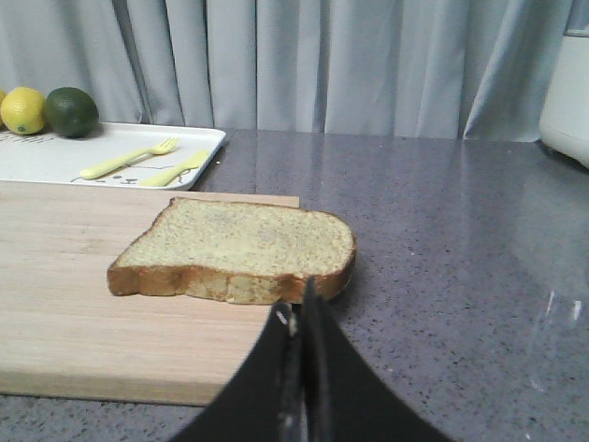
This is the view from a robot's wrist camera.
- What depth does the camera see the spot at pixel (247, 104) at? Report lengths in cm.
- 75.2 centimetres
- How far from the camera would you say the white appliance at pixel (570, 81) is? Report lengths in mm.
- 585 millimetres
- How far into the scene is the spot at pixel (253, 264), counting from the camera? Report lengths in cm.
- 27.3 centimetres
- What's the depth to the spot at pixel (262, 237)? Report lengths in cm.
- 30.7 centimetres
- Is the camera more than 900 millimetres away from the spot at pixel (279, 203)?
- No
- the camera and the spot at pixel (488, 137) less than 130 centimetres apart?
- Yes
